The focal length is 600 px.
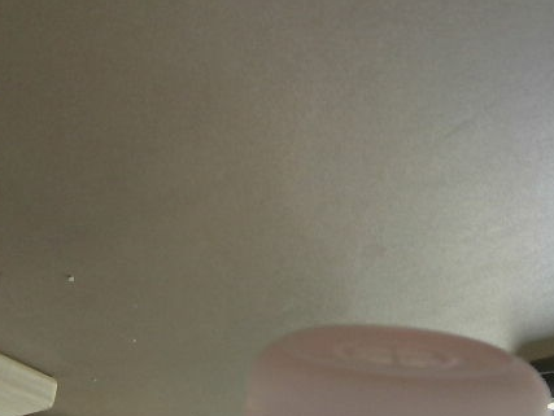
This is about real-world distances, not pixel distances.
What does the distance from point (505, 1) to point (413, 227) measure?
0.348ft

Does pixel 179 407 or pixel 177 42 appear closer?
pixel 177 42

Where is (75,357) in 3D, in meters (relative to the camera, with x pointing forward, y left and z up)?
(0.322, 0.106, -0.079)

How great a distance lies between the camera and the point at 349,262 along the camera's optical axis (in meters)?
0.265

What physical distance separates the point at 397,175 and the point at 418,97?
0.124ft

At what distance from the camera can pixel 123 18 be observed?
161mm

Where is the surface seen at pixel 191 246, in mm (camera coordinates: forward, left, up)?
(247, 35, -16)

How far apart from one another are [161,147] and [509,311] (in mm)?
213

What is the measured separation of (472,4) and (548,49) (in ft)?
0.105

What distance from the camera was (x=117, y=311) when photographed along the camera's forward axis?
287mm

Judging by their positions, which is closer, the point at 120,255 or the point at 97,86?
the point at 97,86

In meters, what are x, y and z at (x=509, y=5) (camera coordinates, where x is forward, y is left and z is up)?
(0.163, -0.064, 0.056)

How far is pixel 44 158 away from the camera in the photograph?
202 millimetres

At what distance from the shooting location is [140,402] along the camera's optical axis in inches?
15.02

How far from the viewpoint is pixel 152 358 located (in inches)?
13.00

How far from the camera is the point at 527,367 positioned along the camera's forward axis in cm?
36.5

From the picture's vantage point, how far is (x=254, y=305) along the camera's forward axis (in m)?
0.290

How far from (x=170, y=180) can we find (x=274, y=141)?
0.041 meters

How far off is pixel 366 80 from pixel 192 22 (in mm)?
54

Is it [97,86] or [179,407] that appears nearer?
[97,86]

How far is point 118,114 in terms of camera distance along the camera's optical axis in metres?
0.188

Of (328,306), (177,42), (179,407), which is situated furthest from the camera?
(179,407)

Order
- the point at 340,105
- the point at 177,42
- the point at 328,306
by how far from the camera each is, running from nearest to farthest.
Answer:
1. the point at 177,42
2. the point at 340,105
3. the point at 328,306
